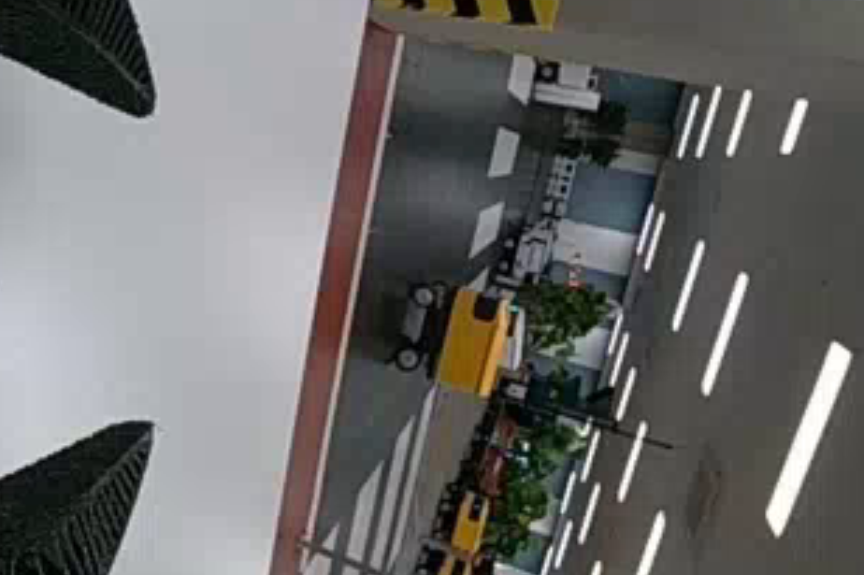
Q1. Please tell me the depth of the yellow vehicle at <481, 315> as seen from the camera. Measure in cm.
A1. Approx. 434.5 centimeters

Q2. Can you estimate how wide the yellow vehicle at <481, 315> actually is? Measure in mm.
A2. Approx. 441 millimeters

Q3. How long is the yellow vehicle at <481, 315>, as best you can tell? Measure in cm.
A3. Approx. 67.4 centimeters

